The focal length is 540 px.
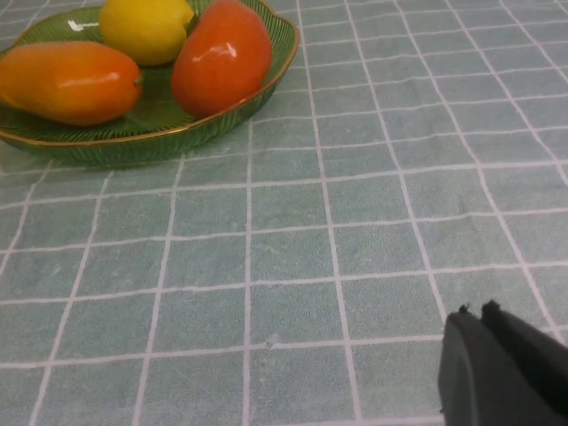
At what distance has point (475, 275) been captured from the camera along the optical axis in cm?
28.4

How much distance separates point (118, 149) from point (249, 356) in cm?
16.7

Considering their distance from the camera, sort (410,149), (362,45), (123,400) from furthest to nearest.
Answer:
1. (362,45)
2. (410,149)
3. (123,400)

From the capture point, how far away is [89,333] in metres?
0.277

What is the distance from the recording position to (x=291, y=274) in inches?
11.60

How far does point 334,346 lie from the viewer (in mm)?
259

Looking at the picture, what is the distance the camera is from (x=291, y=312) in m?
0.276

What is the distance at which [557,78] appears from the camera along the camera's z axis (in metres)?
0.416

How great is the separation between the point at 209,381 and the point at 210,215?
4.58 inches

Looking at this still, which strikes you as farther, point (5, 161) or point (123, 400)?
point (5, 161)

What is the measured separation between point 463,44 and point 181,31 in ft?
0.793

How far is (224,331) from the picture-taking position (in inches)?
10.66

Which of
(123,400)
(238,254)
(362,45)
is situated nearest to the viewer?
(123,400)

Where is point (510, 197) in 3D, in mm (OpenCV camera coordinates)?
(135, -9, 324)

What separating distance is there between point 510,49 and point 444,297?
0.276m

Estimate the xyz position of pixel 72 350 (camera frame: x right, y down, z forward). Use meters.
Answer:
(-0.108, 0.070, 0.270)

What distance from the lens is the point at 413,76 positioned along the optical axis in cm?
43.7

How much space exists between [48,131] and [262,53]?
180 millimetres

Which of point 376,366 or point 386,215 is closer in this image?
point 376,366

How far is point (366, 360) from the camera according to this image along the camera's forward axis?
25.2 centimetres

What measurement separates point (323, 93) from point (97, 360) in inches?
10.53

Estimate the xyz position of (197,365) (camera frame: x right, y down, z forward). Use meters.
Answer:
(-0.042, 0.074, 0.258)
